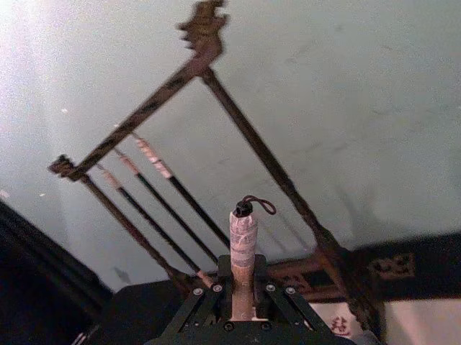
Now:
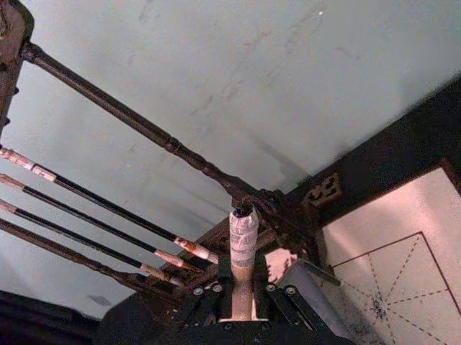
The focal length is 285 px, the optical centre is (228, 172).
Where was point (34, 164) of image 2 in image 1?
[159, 160]
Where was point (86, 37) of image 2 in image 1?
[232, 60]
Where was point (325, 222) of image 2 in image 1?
[389, 298]
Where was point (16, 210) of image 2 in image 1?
[120, 187]
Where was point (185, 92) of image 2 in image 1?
[296, 132]
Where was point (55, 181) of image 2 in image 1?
[169, 179]
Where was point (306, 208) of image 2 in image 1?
[373, 277]
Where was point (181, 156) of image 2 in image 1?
[290, 198]
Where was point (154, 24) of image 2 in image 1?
[298, 68]
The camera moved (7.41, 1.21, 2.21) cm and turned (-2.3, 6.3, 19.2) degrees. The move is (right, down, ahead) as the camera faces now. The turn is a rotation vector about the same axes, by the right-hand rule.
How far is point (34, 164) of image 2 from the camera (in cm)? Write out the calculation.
In image 1: (159, 160)
Lens distortion: small
Corrected for the turn = (159, 160) rotated by (2.3, -6.3, -19.2) degrees = (123, 178)
Parallax in x = 123 - 34 = 89 px
Pixels from centre = 123 - 228 = -105 px
Depth = (focal length * move right - pixels from centre * move ahead) / parallax = (285 * 7.41 - (-105) * 2.21) / 89 = (2111.85 - (-232.05)) / 89 = 2343.9 / 89 = 26.3 cm
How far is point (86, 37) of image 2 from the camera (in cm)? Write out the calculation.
In image 1: (232, 60)
Lens distortion: small
Corrected for the turn = (232, 60) rotated by (2.3, -6.3, -19.2) degrees = (161, 56)
Parallax in x = 161 - 86 = 75 px
Pixels from centre = 161 - 228 = -67 px
Depth = (focal length * move right - pixels from centre * move ahead) / parallax = (285 * 7.41 - (-67) * 2.21) / 75 = (2111.85 - (-148.07)) / 75 = 2259.92 / 75 = 30.1 cm
